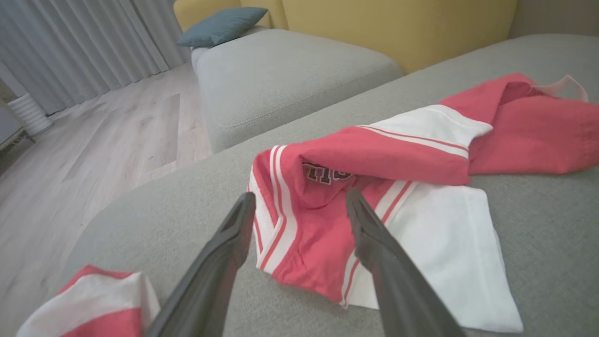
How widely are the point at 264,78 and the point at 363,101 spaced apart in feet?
1.168

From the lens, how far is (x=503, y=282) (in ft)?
0.499

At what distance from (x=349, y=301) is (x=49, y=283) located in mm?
1118

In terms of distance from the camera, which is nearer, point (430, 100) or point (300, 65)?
point (430, 100)

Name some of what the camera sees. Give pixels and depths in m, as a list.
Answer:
- pillow [221,27]: 1.410 m

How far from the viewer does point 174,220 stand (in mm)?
282

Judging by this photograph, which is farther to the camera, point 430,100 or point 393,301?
point 430,100

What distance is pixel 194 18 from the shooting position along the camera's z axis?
229.7cm

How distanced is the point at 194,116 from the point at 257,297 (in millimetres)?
1622

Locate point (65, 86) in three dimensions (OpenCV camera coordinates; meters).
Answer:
(-2.938, -1.042, 2.794)

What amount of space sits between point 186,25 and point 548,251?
2.945 metres

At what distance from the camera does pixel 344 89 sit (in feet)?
1.959

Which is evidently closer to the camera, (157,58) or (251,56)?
(251,56)

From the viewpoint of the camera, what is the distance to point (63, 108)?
9.491 ft

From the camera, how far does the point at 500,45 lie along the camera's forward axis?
1.638ft

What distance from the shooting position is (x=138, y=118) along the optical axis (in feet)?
6.037

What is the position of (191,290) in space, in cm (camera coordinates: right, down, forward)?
(-2.9, 3.3, 5.9)

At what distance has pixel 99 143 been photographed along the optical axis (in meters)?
1.607
